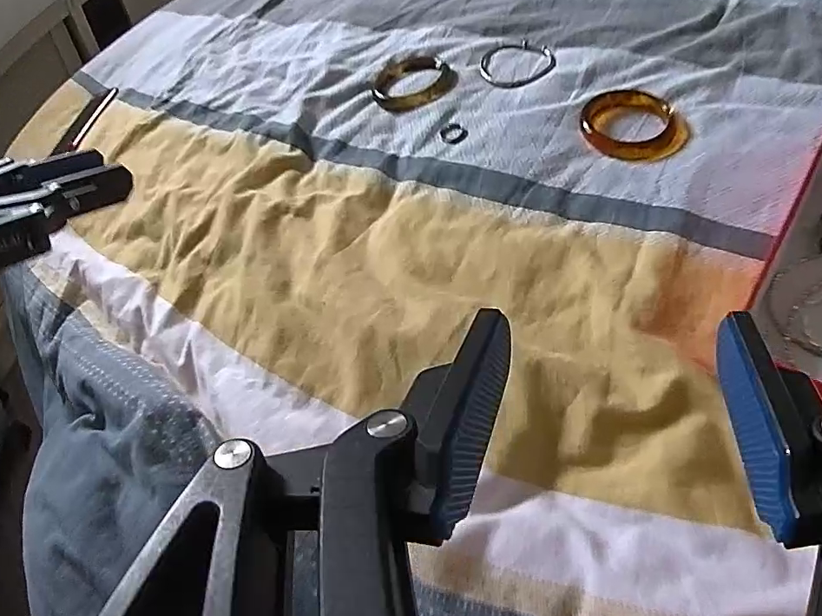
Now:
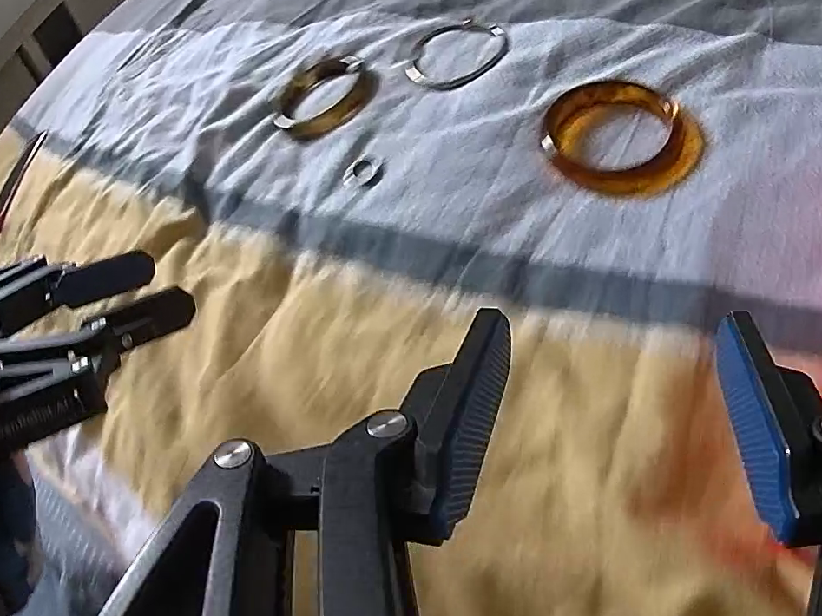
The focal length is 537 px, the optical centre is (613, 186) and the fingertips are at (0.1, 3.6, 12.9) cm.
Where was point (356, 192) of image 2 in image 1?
[446, 145]
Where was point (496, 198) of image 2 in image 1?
[549, 155]
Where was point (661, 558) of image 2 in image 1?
[652, 356]
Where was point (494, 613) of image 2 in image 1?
[537, 397]
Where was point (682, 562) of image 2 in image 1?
[665, 360]
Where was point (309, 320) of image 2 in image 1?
[410, 221]
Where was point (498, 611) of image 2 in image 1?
[540, 397]
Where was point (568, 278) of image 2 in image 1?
[595, 203]
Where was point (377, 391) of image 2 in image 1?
[462, 264]
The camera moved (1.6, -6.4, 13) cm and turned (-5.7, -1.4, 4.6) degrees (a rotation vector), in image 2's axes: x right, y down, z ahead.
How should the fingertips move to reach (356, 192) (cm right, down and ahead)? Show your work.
Same point in image 1: (446, 145)
Lens distortion: too large to triangulate
Depth by eye ≈ 27.0 cm
Right of the camera ≈ -14.0 cm
Down from the camera ≈ 0.3 cm
From the fingertips = (right, down, depth) - fingertips = (-14.0, 0.3, 27.0) - (0.1, 3.6, 12.9) = (-14.1, -3.3, 14.1) cm
Between the fingers? no
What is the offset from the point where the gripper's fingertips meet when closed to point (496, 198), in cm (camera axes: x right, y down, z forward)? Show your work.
Same point in image 1: (549, 155)
Lens distortion: small
With the camera's turn undone = (549, 155) rotated by (5.7, 1.4, -4.6) degrees = (557, 106)
Shift in y = 106 - 198 = -92 px
Pixels from centre = 106 - 186 = -80 px
Depth = (focal length * move down - pixels from centre * move ahead) / shift = (537 * (-6.4) - (-80) * 13) / (-92) = (-3436.8 - (-1040)) / (-92) = -2396.8 / (-92) = 26.1 cm
Right of the camera = (x - centre x) * depth / focal length = (496 - 613) * 26.1 / 537 = -5.7 cm
Down from the camera = (y - centre y) * depth / focal length = (198 - 186) * 26.1 / 537 = 0.6 cm
From the fingertips = (right, down, depth) - fingertips = (-5.7, 0.6, 26.1) - (0.1, 3.6, 12.9) = (-5.8, -3.0, 13.2) cm
Between the fingers? no
